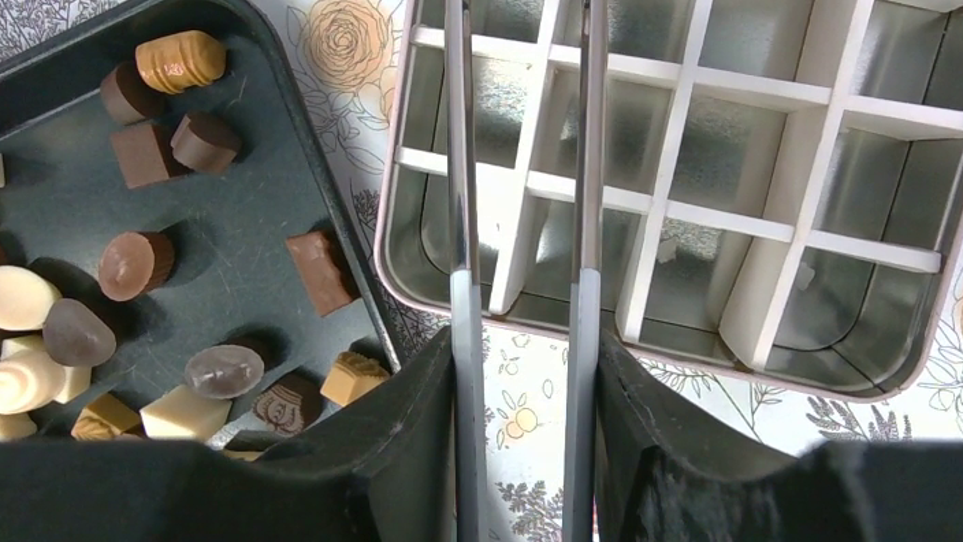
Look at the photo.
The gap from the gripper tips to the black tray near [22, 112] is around 27 centimetres.
